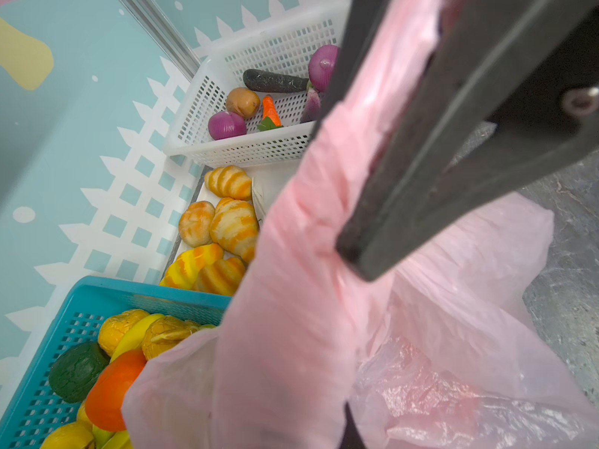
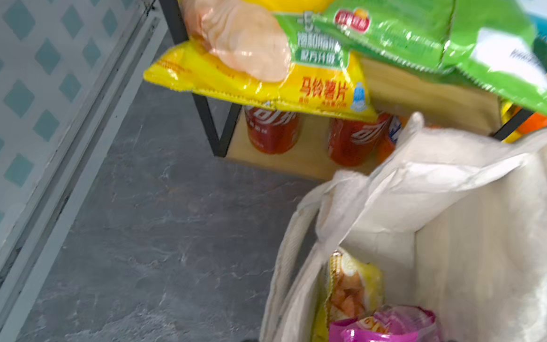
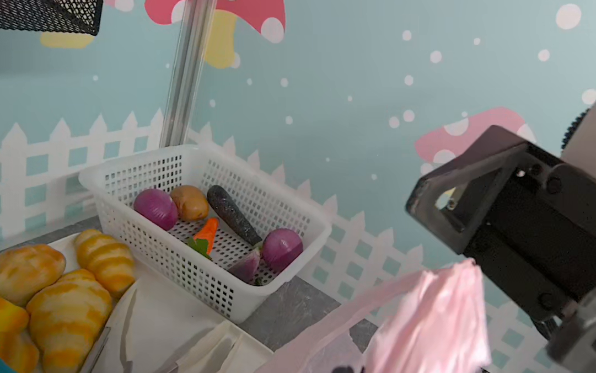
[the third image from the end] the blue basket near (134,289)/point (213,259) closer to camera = The blue basket near (134,289).
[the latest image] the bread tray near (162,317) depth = 55.8 centimeters.
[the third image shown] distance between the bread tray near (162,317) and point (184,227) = 20.6 centimeters.
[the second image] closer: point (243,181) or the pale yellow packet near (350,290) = The pale yellow packet near (350,290).
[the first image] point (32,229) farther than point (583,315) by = 15.1 centimeters.
